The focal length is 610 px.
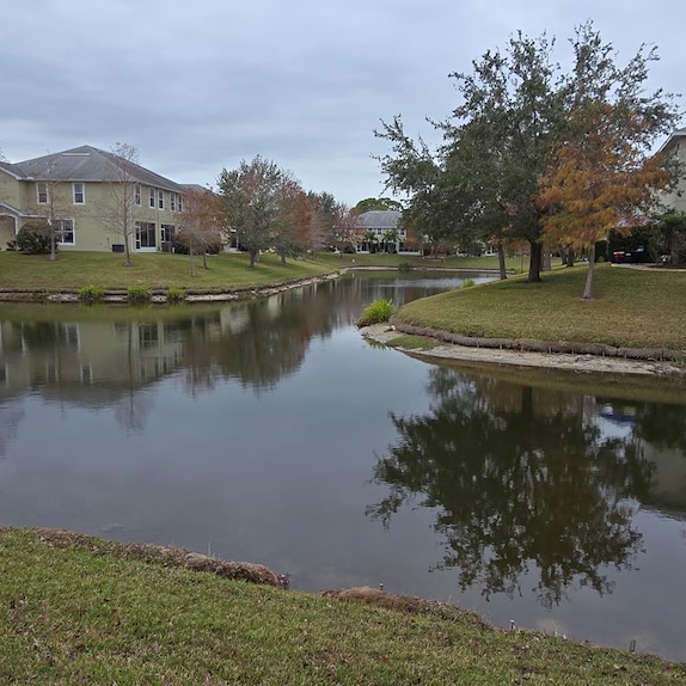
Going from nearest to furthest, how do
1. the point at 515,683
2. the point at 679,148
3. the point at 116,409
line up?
1. the point at 515,683
2. the point at 116,409
3. the point at 679,148

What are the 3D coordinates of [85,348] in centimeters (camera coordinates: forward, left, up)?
(2134, 892, -19)

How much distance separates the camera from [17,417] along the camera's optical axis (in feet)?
42.2

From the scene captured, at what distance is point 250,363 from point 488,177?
13.1 metres

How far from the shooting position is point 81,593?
5123 mm

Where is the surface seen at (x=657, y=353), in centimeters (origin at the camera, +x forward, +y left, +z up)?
(1874, -971, -31)

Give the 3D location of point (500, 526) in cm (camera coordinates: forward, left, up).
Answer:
(826, -214, -249)

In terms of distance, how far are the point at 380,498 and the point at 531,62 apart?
2400 centimetres

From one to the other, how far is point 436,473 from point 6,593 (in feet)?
22.5

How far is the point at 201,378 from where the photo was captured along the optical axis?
1722cm

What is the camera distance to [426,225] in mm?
28183

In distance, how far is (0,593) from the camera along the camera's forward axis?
4992mm

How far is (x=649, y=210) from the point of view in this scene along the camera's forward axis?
24564 millimetres

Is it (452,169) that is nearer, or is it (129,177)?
(452,169)

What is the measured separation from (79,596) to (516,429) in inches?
379

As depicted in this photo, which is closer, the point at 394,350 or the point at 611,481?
the point at 611,481

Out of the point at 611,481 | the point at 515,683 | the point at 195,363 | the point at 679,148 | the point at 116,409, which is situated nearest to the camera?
the point at 515,683

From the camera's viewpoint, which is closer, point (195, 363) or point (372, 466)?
point (372, 466)

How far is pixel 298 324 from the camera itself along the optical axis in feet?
96.8

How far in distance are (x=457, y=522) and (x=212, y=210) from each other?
43703 mm

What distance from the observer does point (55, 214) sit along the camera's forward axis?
4571cm

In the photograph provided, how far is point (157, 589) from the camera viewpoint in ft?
17.7

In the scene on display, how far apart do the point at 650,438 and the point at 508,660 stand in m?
9.10
